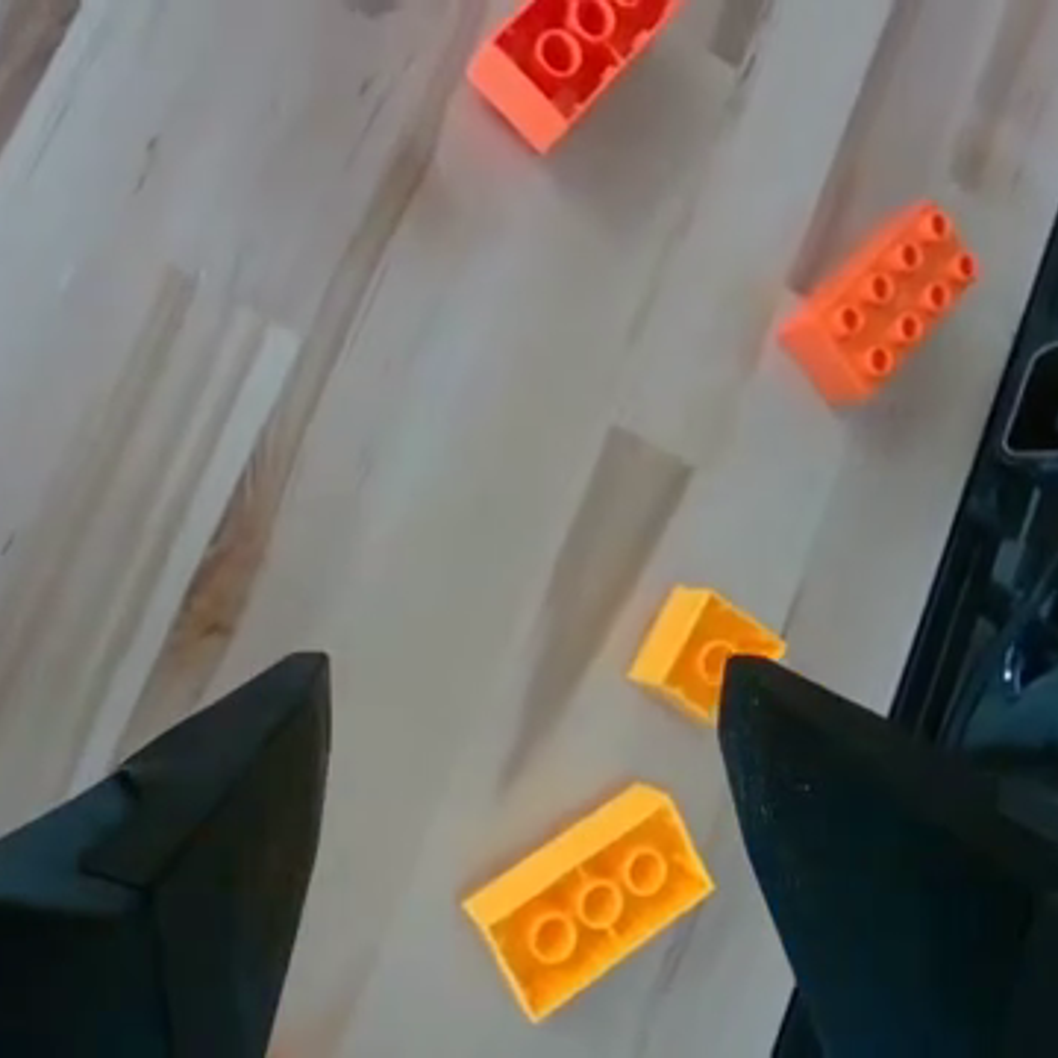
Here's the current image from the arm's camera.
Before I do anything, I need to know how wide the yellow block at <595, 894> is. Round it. 4 centimeters
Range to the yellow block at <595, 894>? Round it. 27 centimeters
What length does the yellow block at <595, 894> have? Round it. 6 centimeters
